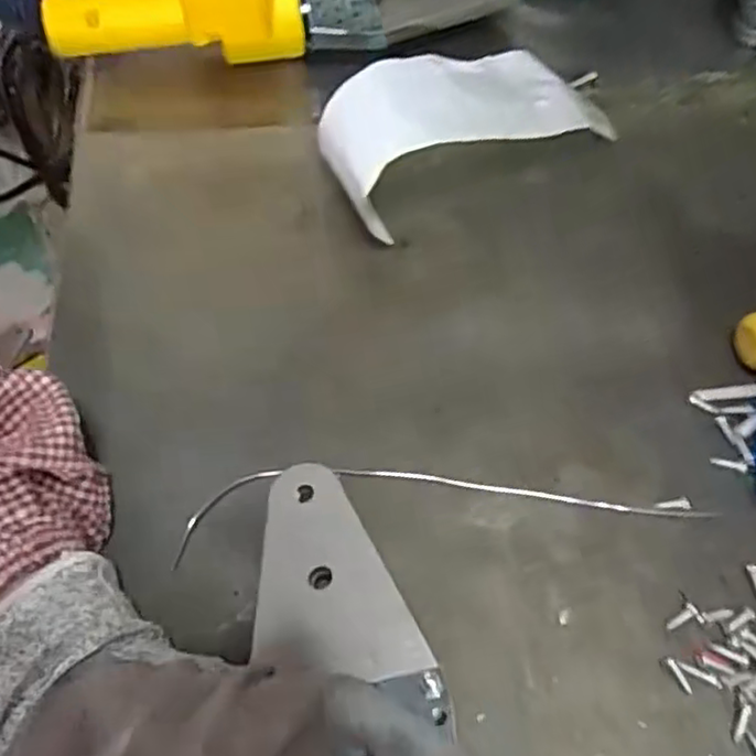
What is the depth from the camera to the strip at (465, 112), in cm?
38.4
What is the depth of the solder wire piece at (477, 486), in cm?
30.3
